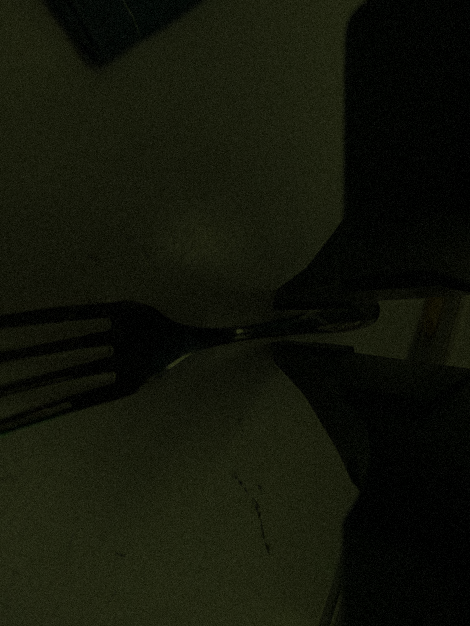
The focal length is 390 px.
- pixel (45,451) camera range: 8.7 cm.
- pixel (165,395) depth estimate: 11.0 cm.
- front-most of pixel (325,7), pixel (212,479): Pixel (212,479).
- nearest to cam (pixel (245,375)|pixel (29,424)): Pixel (29,424).
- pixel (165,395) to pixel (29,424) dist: 3.6 cm.
